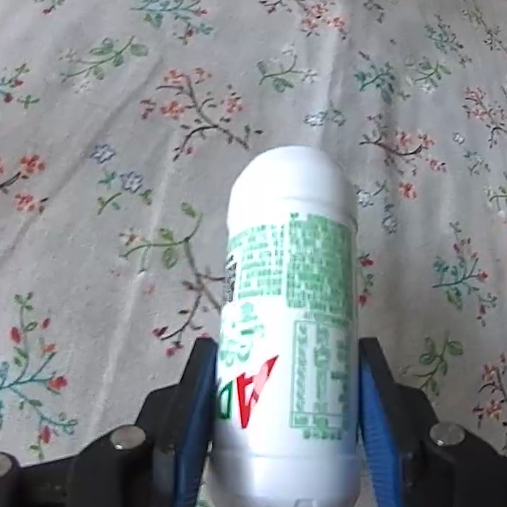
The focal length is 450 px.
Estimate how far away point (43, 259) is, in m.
0.150
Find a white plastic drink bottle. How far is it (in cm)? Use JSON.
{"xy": [283, 481], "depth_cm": 8.4}
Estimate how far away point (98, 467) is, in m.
0.066
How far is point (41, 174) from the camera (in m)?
0.161
